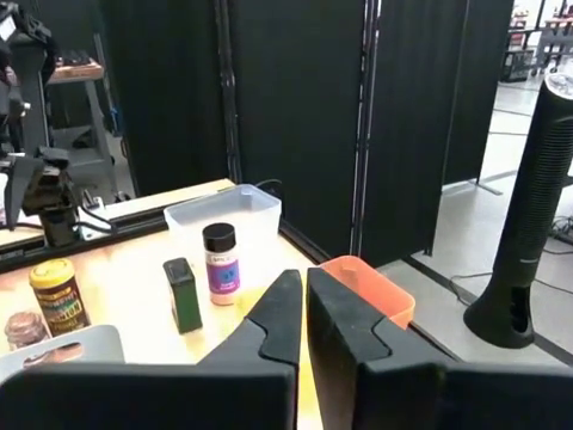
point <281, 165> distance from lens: 61.1 inches.
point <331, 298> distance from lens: 3.4 inches.
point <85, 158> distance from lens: 110.8 inches.
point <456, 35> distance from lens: 66.2 inches.
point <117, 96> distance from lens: 59.7 inches.
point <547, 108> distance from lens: 49.3 inches.
